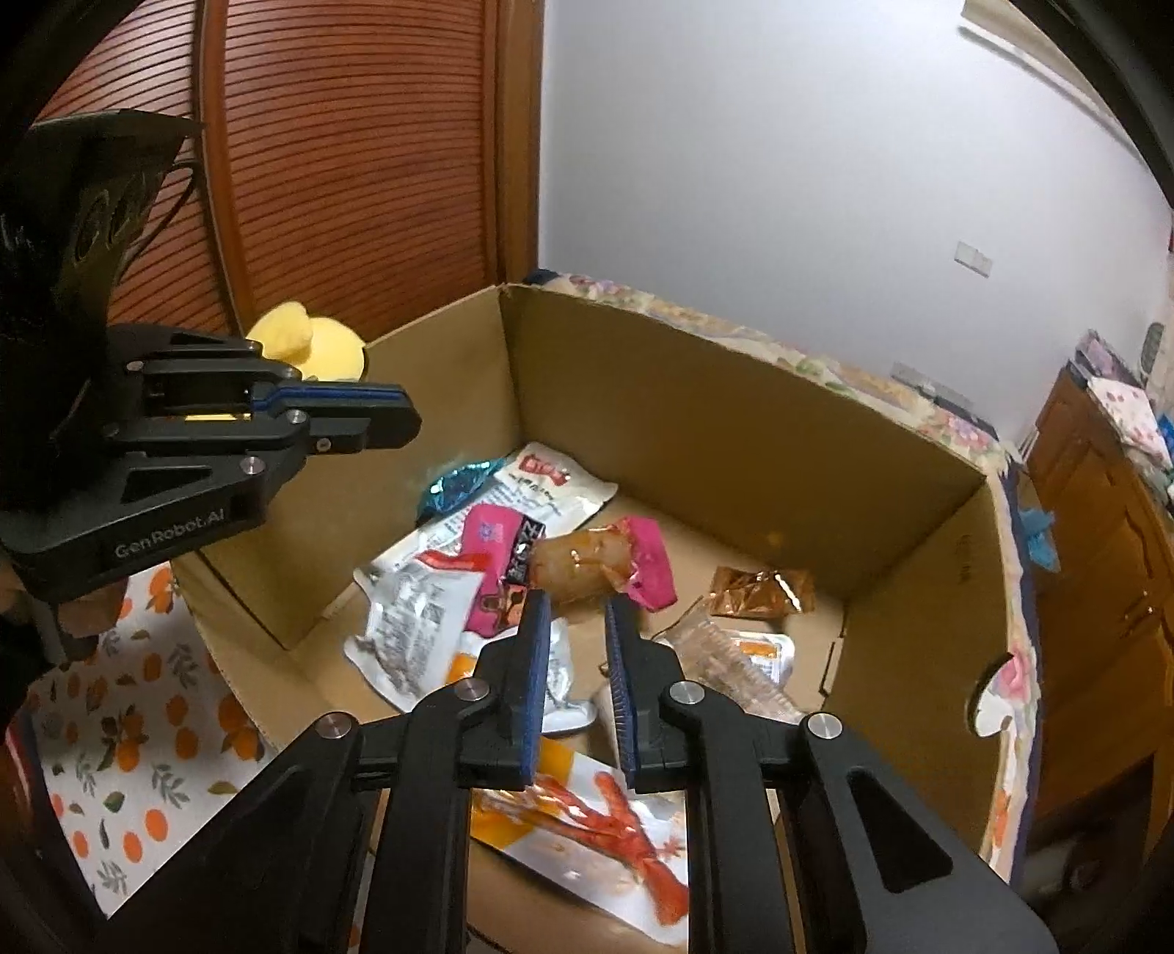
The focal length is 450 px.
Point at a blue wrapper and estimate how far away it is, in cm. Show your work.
Position in the image: (454, 488)
Endpoints: (418, 507), (501, 466)
Apparent size = sqrt((501 - 418)^2 + (507 - 466)^2) = 93 px
Actual size ≈ 5.9 cm
Distance = focal length * actual size / apparent size = 450 * 5.9 / 93 = 28.5 cm
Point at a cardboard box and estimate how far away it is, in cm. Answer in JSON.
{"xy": [756, 465], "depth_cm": 23.5}
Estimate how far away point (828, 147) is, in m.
1.13
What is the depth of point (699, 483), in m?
0.26
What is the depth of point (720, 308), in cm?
183.5
